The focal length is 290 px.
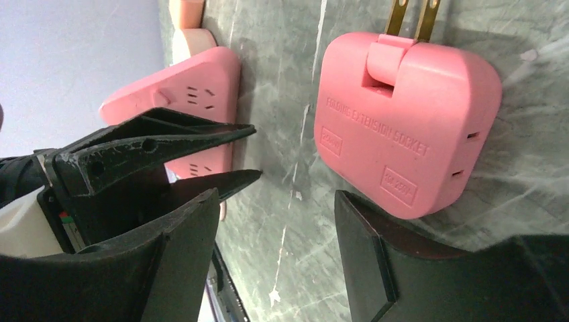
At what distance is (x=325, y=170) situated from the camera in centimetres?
16.3

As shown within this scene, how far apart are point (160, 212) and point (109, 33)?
1.639 ft

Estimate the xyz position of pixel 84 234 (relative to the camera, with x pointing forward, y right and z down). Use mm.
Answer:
(152, -108, 40)

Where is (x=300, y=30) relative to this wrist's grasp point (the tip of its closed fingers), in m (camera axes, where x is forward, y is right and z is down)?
(0.010, 0.012, -0.089)

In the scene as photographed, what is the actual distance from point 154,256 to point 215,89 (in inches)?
6.89

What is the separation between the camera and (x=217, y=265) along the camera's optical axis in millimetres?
468

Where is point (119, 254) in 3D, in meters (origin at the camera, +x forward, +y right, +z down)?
(0.067, -0.040, 0.022)

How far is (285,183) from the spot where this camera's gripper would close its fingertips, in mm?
61

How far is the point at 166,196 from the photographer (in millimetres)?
221

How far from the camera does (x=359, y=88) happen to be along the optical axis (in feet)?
0.348

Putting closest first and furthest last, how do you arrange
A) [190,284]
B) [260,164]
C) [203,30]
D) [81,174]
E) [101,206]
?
1. [190,284]
2. [81,174]
3. [101,206]
4. [260,164]
5. [203,30]

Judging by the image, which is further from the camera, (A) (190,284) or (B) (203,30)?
(B) (203,30)

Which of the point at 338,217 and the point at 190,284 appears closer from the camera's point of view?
the point at 190,284

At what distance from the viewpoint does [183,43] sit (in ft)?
0.915

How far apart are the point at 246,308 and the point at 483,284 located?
0.384 meters

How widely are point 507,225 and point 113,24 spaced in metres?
0.653

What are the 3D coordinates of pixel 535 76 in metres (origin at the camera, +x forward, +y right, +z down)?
(0.074, 0.063, -0.021)

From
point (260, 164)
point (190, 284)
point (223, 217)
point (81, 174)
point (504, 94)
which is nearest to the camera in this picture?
point (504, 94)

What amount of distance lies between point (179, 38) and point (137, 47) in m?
0.358

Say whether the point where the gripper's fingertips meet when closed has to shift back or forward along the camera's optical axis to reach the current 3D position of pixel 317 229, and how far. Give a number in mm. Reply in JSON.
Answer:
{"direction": "forward", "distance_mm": 34}

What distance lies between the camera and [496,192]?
0.087m

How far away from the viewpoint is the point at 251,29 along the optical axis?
0.692 feet

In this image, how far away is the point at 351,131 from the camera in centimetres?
11.5

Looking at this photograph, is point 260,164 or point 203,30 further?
point 203,30

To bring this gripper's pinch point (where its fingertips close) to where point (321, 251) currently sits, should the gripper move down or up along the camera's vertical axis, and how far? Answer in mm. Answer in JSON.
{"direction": "down", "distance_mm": 40}

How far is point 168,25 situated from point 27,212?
42.7 centimetres

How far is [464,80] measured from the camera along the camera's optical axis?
7.4 centimetres
